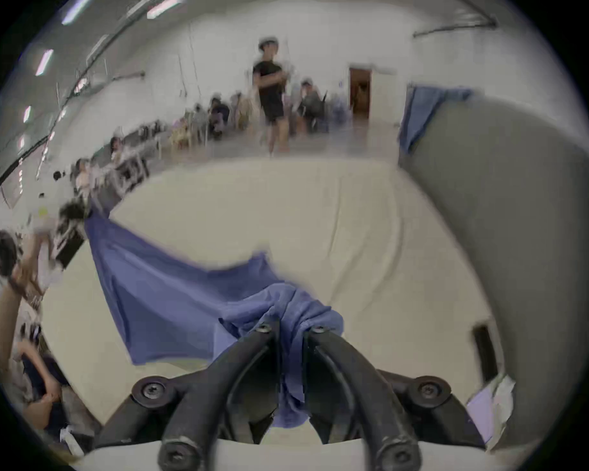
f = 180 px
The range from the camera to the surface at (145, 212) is eighty centimetres.
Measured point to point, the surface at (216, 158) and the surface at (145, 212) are two hundred sixty-nine centimetres apart.
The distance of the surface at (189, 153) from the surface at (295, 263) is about four hundred seventy-seven centimetres.
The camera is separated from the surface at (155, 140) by one hundred sixty-six centimetres.
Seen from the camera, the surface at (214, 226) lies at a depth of sixty-five centimetres.
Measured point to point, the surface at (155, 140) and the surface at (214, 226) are two hundred eleven centimetres apart.
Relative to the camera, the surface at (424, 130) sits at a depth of sixty-one centimetres.
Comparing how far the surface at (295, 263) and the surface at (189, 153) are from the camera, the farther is the surface at (189, 153).
